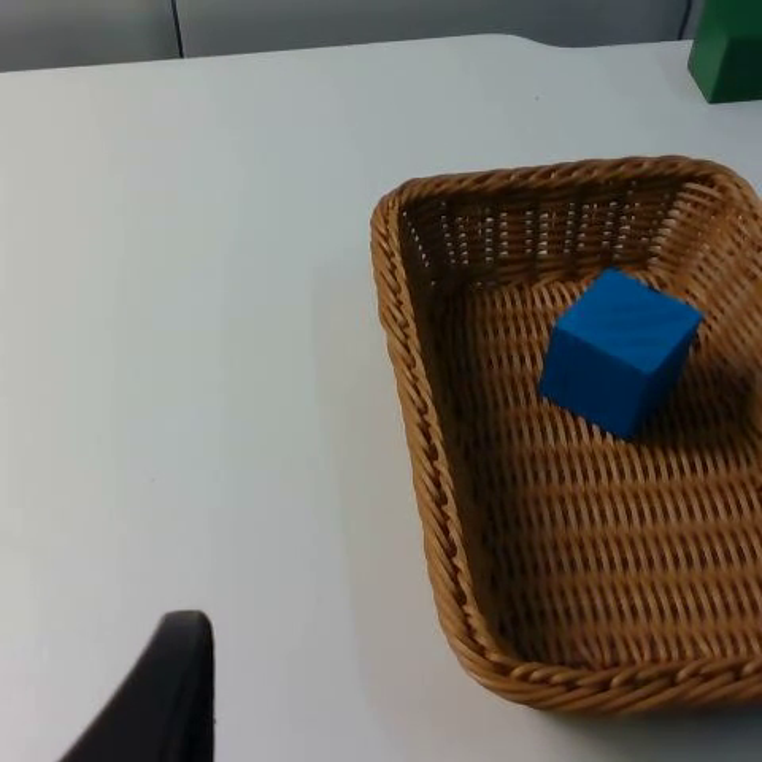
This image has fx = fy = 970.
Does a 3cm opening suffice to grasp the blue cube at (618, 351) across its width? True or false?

False.

